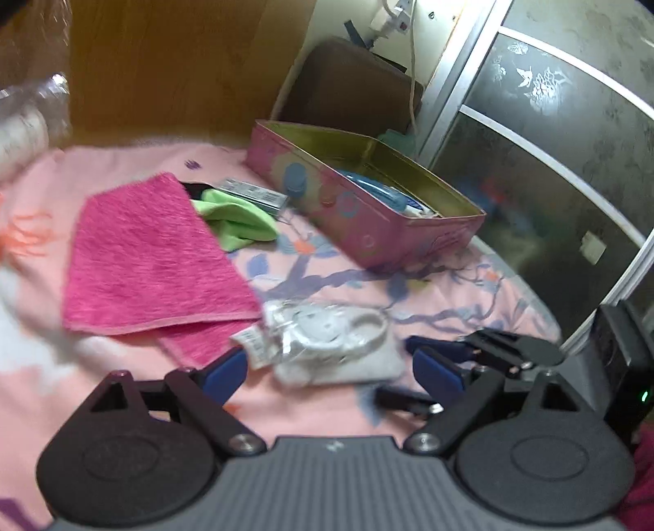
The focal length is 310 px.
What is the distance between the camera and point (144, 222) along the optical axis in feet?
0.714

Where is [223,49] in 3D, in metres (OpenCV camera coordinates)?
(-0.165, -0.346, 0.350)

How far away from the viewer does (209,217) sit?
0.860 ft

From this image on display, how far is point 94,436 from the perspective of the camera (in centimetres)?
4.6

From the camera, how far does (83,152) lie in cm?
29.4

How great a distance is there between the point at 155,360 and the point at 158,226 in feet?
0.384

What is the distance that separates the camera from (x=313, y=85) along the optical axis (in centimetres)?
48.0

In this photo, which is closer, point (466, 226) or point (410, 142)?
point (466, 226)

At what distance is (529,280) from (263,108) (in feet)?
2.280

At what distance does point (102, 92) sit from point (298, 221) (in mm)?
354

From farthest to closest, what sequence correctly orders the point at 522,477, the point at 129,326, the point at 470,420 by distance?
the point at 129,326, the point at 470,420, the point at 522,477

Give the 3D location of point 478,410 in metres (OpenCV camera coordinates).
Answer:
(0.037, 0.034, 0.067)

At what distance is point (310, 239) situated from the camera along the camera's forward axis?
331 millimetres

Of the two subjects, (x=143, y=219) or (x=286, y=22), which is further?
(x=286, y=22)

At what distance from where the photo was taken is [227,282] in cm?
20.6

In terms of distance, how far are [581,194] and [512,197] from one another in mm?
177

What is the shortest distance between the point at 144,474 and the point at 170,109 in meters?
0.494

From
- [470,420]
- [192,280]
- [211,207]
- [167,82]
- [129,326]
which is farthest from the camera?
[167,82]

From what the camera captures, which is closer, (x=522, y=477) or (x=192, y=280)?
(x=522, y=477)

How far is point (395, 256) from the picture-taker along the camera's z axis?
0.334m

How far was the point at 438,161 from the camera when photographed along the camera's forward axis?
736mm

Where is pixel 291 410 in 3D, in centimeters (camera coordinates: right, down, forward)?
(-2.5, 8.2, 17.4)

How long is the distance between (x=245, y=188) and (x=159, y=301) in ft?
0.677
